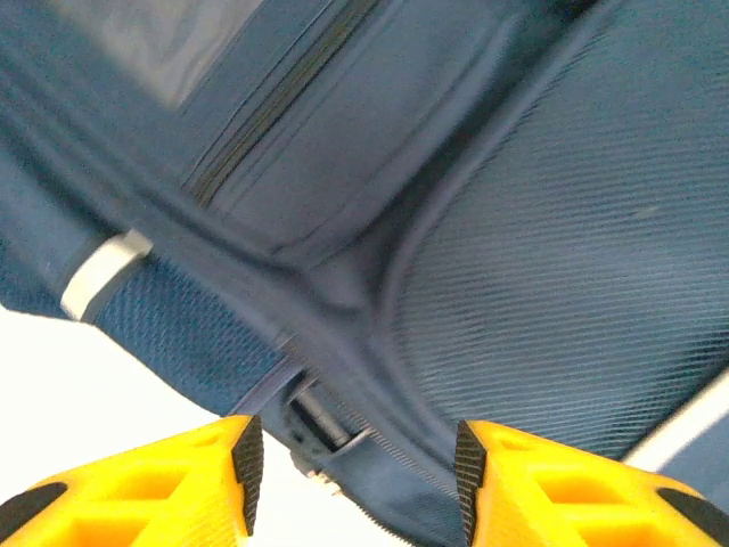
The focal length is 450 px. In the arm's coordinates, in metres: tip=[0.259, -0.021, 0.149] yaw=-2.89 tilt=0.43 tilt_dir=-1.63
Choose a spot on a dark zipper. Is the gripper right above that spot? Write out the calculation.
Dark zipper: at (347, 19)
Going straight down, the gripper lands at: (336, 372)
Gap right in the image: about 0.002 m
Gap up in the image: about 0.113 m
Image right, in the arm's axes = (cos(yaw), sin(yaw)) = (cos(-2.89), sin(-2.89)) = (-0.969, -0.249)
Image up, in the arm's axes = (-sin(yaw), cos(yaw)) = (0.249, -0.969)
Move = gap right * image right + gap up * image up = 0.002 * (-0.969, -0.249) + 0.113 * (0.249, -0.969) = (0.026, -0.110) m
Target = tip + move = (0.259, -0.021) + (0.026, -0.110) = (0.285, -0.131) m
Distance to move = sqrt(0.026^2 + (-0.110)^2) = 0.113 m
Lined up (within 0.02 m)? 0.113 >= 0.02, so no
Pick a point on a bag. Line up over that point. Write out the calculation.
Bag: at (370, 222)
Going straight down, the gripper lands at: (336, 372)
Gap right in the image: about 0.011 m
Gap up in the image: about 0.049 m
Image right, in the arm's axes = (cos(yaw), sin(yaw)) = (cos(-2.89), sin(-2.89)) = (-0.969, -0.249)
Image up, in the arm's axes = (-sin(yaw), cos(yaw)) = (0.249, -0.969)
Move = gap right * image right + gap up * image up = 0.011 * (-0.969, -0.249) + 0.049 * (0.249, -0.969) = (0.002, -0.050) m
Target = tip + move = (0.259, -0.021) + (0.002, -0.050) = (0.261, -0.071) m
Distance to move = sqrt(0.002^2 + (-0.050)^2) = 0.050 m
Lined up to begin with (within 0.02 m)? 0.050 >= 0.02, so no
